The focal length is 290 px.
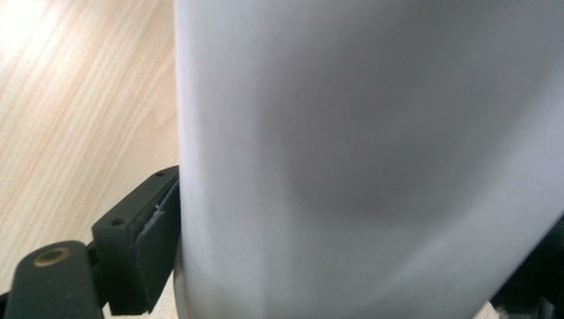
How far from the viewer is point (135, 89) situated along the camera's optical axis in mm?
211

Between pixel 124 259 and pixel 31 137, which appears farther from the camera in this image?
pixel 31 137

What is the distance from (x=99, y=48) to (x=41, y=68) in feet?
0.146

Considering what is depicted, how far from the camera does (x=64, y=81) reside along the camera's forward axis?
0.696 feet

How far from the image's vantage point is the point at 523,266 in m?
0.061

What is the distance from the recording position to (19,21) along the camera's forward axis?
22.3cm

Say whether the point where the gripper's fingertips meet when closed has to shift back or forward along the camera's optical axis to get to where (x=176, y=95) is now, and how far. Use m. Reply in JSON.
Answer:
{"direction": "forward", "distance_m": 0.097}

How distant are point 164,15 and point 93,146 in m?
0.113

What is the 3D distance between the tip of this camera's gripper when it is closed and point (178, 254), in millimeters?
55

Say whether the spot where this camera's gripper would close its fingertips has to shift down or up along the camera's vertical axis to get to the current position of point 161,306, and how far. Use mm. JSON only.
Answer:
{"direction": "down", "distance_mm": 88}

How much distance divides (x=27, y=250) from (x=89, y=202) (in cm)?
5.0

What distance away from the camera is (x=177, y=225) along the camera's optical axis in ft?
0.257

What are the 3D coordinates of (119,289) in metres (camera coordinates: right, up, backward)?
(-0.037, -0.030, -0.065)

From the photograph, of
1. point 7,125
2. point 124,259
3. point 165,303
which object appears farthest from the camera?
point 7,125

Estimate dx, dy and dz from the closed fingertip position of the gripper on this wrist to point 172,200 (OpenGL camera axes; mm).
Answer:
(-38, -3, 38)

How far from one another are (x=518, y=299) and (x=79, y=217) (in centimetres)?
23.2

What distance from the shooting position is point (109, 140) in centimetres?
20.4

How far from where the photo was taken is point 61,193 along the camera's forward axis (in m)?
0.198

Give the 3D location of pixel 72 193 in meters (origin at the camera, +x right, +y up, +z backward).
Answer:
(-0.145, -0.023, -0.198)

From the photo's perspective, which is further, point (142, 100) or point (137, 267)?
point (142, 100)

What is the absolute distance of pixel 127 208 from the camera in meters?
0.068

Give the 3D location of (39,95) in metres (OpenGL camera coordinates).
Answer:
(-0.179, 0.048, -0.211)

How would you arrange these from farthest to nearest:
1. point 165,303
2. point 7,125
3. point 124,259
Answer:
point 7,125 → point 165,303 → point 124,259

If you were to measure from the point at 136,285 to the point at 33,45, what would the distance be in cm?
24.7

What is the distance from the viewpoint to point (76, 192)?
0.198 meters

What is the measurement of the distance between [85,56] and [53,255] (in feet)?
0.684
